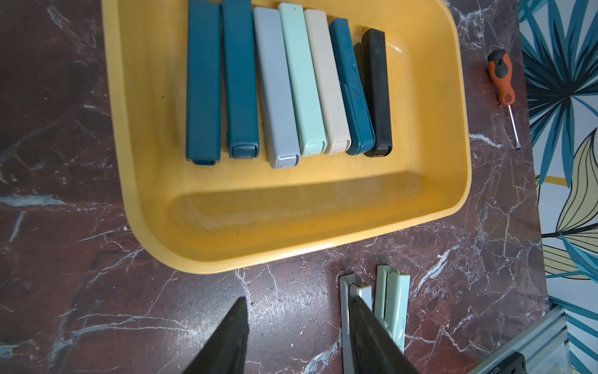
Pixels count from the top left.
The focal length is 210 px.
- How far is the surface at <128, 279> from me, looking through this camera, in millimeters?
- around 181 millimeters
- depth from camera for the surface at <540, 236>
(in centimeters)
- around 48.0 centimeters
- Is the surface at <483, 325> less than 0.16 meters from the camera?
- no
